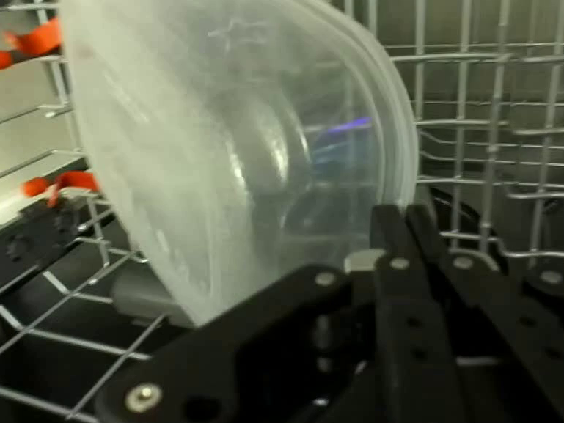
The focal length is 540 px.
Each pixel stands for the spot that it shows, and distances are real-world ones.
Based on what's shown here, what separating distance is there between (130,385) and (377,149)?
113mm

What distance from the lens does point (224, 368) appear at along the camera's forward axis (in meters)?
0.09

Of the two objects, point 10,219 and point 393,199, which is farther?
point 10,219

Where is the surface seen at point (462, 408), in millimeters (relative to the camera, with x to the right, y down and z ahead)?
(25, 27, 74)

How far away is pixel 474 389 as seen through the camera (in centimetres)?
8.9

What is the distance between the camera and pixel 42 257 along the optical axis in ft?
1.44

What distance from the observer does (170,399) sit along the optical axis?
8.8 centimetres

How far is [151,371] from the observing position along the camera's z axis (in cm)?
9.4

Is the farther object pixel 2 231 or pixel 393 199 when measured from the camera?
pixel 2 231

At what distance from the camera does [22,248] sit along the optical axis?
0.43 metres

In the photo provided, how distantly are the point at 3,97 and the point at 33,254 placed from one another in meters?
0.13

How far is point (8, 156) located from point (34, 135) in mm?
28

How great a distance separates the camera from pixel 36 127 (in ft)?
1.49

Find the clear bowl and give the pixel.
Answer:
(216, 112)

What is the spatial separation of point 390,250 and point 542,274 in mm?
36

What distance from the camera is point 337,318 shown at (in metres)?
0.12

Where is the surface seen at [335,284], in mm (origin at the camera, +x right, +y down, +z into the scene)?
(12, 16, 118)
